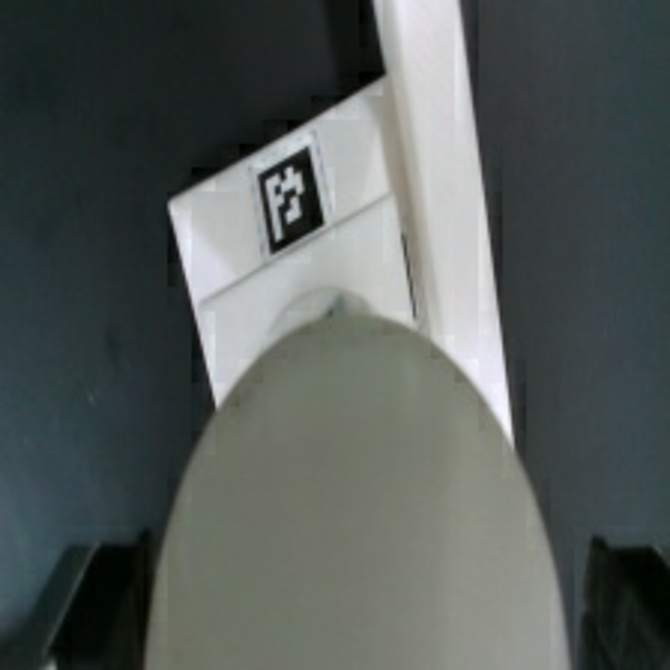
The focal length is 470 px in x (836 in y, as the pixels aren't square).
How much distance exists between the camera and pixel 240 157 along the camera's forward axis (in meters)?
0.18

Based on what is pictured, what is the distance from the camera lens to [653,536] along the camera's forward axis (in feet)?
0.74

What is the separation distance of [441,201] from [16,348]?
0.16 meters

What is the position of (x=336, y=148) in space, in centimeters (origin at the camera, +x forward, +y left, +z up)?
(17.1, 0.1, 3.7)

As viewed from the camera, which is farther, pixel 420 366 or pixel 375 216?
pixel 375 216

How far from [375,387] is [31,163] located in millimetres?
161

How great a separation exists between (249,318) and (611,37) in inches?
6.30

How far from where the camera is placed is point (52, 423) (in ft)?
0.62

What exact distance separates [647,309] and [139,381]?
0.711ft

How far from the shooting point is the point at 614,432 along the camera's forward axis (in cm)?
21.5

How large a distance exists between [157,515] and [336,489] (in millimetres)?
152

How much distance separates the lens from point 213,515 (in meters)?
0.07

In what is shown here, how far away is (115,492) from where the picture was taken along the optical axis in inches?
7.68

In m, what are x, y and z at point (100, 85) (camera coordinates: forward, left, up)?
(0.172, 0.087, 0.050)

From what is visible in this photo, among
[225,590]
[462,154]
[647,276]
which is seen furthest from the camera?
[647,276]

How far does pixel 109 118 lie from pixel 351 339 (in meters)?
0.14

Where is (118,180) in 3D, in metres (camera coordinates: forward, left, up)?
(0.178, 0.083, 0.031)

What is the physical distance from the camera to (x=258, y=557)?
0.07 m

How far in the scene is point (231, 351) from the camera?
0.423 feet

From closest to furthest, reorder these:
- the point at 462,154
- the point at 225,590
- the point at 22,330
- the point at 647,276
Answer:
the point at 225,590
the point at 462,154
the point at 22,330
the point at 647,276

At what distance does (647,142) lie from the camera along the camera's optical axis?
19.7 centimetres

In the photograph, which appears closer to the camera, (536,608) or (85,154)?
(536,608)

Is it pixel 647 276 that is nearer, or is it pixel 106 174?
pixel 106 174
